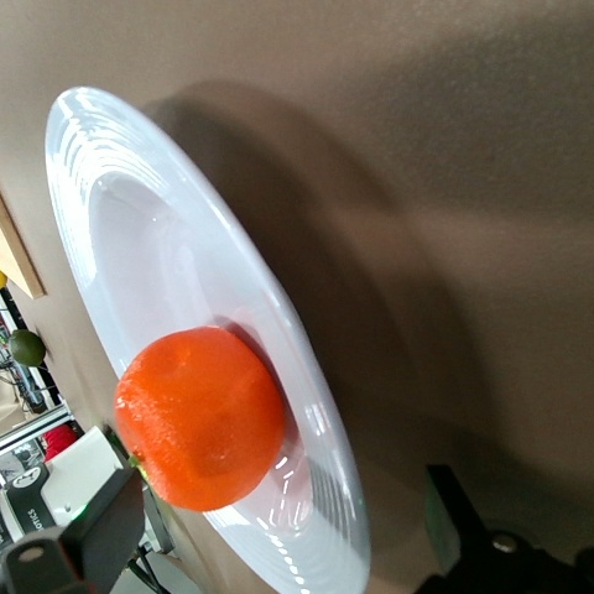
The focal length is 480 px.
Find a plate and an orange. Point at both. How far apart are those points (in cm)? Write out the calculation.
Plate: pixel (163, 262), depth ≈ 22.2 cm
Orange: pixel (199, 407), depth ≈ 17.2 cm
Gap in the image plane ≈ 6.3 cm
Depth gap = 22.2 − 17.2 = 5.0 cm
Straight-line distance = √(gap in the image plane² + depth gap²) = √(6.3² + 5.0²) = 8.0 cm
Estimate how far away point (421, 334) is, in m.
0.128
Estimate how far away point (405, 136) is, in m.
0.107
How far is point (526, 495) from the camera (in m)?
0.123
